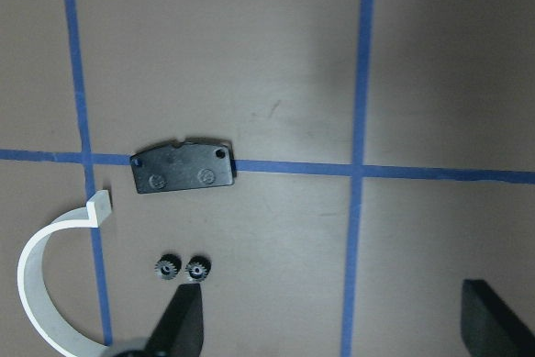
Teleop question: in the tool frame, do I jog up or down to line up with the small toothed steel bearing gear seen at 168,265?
down
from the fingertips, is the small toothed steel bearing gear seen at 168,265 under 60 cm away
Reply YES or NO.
YES
